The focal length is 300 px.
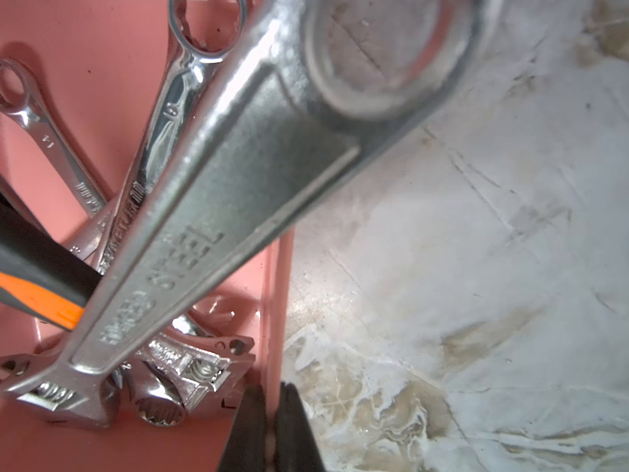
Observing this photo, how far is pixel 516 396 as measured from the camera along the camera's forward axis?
0.643ft

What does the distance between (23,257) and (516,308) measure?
0.221 meters

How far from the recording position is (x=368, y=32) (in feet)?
0.436

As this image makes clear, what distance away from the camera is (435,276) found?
0.169m

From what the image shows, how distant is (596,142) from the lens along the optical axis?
15.6cm

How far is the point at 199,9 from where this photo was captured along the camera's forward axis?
115 mm

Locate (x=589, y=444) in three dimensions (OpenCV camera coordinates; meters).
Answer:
(0.164, 0.118, 0.210)

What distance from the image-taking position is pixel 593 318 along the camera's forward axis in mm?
184

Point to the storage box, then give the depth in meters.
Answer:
[129,34], 0.117 meters

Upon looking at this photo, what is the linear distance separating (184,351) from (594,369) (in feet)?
0.737

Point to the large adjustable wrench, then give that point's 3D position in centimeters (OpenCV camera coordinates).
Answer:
(220,195), at (-1.8, -0.7, 5.5)

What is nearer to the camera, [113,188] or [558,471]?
[113,188]

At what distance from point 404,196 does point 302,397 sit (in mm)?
126

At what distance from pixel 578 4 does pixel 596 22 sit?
0.035ft

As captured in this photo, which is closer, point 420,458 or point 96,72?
point 96,72

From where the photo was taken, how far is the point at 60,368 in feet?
0.355

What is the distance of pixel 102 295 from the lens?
3.09 inches

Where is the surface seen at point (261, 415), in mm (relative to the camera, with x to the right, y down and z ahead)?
(-15, 44, 78)

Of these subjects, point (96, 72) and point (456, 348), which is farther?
point (456, 348)
